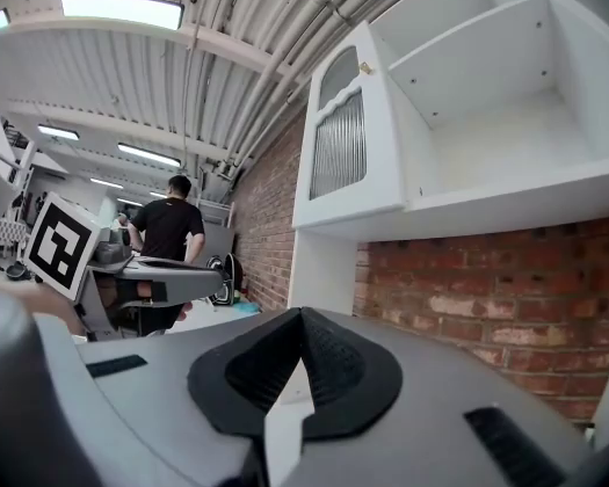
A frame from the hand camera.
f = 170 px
Estimate the camera's range to point (274, 121). Report lengths in mm. Tell me briefly. -> 1504 millimetres, roughly.
Tell me the distance from the viewpoint to point (204, 208). Report lengths in mm. Tell me briefly. -> Roughly 2793 millimetres from the viewpoint.
How far from the camera would you say point (353, 292) is in mm? Tell me briefly. -> Estimated at 569 millimetres.
What distance is point (338, 224) from the camera at in mm? Tell me briefly. -> Roughly 348 millimetres.
Point (270, 116) nearer to the lens than point (405, 129)? (Y/N) -> N.
